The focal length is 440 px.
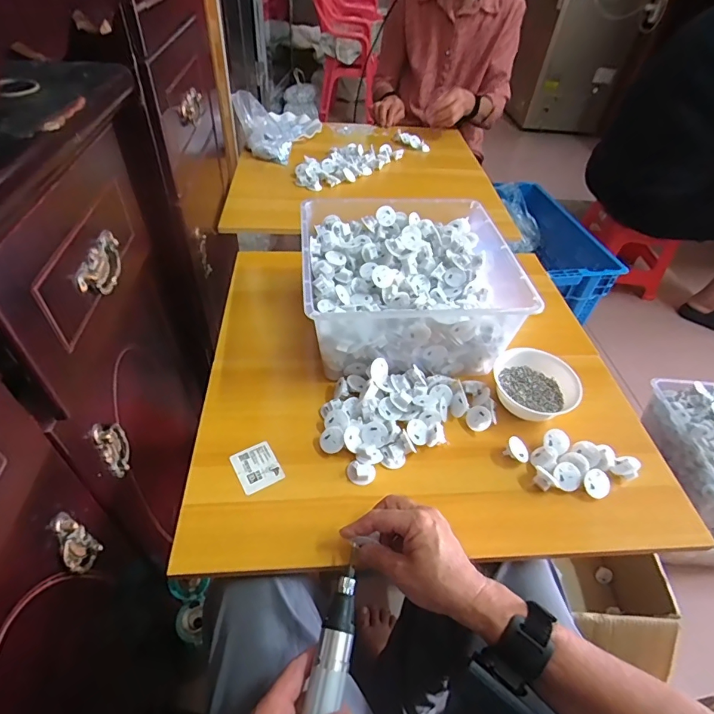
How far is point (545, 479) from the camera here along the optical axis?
0.523 meters

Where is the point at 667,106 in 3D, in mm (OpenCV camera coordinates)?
(773, -624, 1103)

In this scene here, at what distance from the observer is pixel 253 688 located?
415 millimetres

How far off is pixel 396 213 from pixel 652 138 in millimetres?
947

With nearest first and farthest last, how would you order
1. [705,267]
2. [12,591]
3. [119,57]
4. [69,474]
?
[12,591], [69,474], [119,57], [705,267]

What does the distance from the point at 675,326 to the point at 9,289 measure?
175.6 cm

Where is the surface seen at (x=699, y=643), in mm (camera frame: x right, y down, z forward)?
(691, 578, 893)

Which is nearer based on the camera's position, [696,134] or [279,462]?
[279,462]

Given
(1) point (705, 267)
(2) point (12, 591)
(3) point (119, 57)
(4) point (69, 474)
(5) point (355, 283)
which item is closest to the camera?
(2) point (12, 591)

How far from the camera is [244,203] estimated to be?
0.873 m

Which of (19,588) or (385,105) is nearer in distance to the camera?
(19,588)

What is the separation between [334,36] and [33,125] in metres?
2.193

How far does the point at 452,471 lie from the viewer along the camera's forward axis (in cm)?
55.1

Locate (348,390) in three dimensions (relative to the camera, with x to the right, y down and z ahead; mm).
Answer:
(-11, 45, 602)

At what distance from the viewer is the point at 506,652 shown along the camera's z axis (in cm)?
36.7

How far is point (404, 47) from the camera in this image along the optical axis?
1258 millimetres

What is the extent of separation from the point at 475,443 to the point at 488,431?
2.5 centimetres

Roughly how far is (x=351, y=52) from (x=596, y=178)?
4.413 feet

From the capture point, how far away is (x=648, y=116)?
117.0 cm

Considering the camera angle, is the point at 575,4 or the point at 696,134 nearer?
the point at 696,134

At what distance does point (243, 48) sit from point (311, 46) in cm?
58.1

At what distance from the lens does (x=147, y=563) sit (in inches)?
24.32

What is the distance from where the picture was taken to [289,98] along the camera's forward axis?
2334mm
